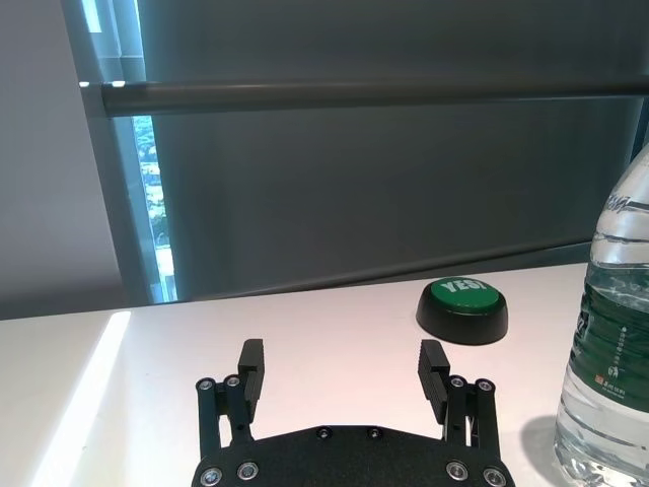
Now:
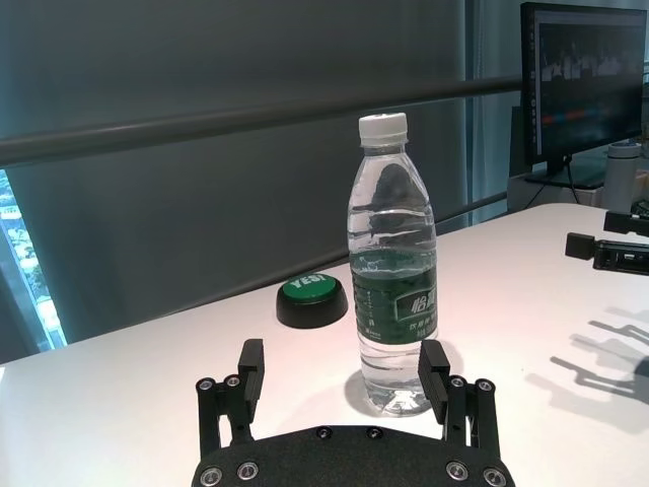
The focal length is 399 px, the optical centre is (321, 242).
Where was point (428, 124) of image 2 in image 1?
[589, 122]
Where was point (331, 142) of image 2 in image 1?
[471, 130]
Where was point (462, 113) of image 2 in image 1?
[636, 114]
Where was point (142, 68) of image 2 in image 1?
[290, 29]
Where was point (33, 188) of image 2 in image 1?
[172, 141]
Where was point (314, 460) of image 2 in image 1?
on the gripper
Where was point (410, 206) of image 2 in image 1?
out of view
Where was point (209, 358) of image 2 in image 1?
[338, 354]
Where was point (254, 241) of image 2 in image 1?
[369, 227]
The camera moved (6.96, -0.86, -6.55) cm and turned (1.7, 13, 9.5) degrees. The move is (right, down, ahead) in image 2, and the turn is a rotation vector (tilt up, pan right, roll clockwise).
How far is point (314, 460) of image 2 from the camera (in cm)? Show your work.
In image 1: it moves with the camera, so can't triangulate
Estimated depth ≈ 9.9 cm
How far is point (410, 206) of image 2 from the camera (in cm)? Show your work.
In image 1: out of view, so can't triangulate
Estimated depth ≈ 26.8 cm
